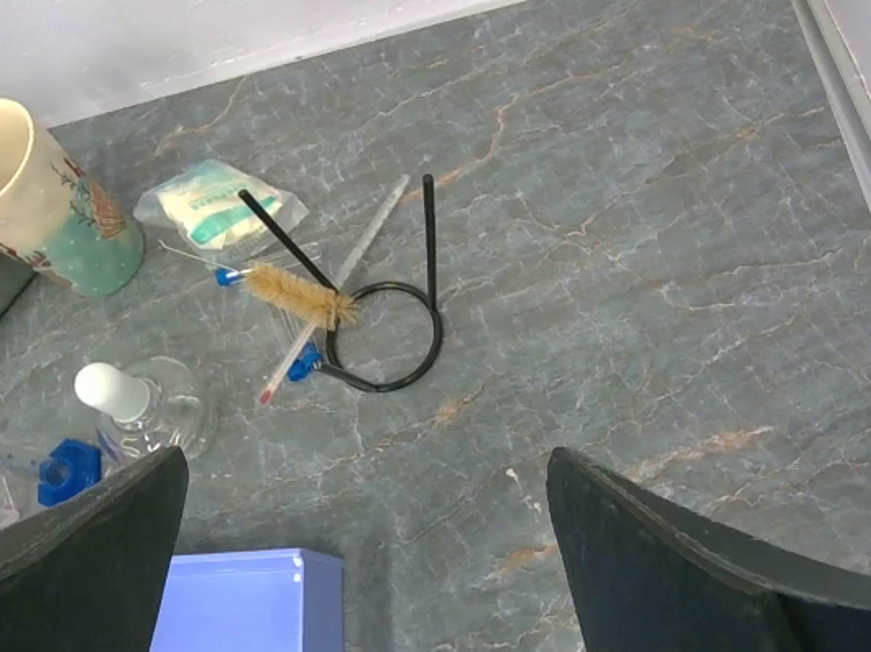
Input: Sweeping sideways from the photo's centre, which direction gets you to the edge without ever passing the white stopper, right or left?
Output: right
Input: If this photo were printed and then turned round through a full circle, which side would the white stopper be on, left or right?
Output: left
